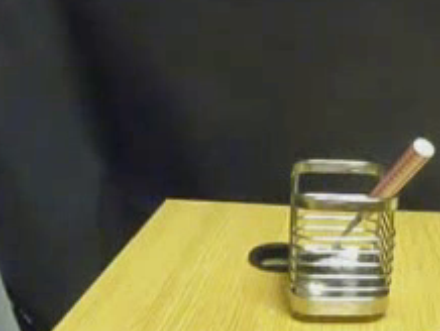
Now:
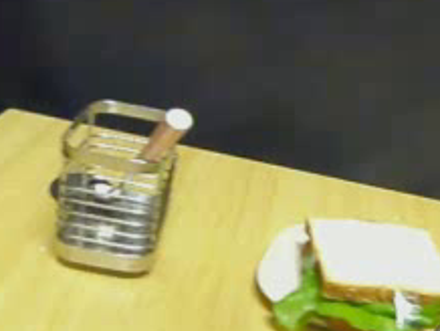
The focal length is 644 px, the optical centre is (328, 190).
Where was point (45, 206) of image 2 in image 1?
[253, 273]
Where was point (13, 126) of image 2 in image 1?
[178, 213]
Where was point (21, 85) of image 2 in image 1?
[163, 180]
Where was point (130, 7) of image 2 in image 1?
[266, 81]
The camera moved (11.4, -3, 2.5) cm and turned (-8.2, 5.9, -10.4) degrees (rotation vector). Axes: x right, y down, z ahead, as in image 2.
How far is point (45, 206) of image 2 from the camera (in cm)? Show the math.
In image 1: (253, 273)
Lens distortion: too large to triangulate
Depth by eye: about 49.5 cm
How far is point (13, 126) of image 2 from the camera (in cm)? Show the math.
In image 1: (178, 213)
Lens distortion: too large to triangulate
Depth by eye: about 61.3 cm
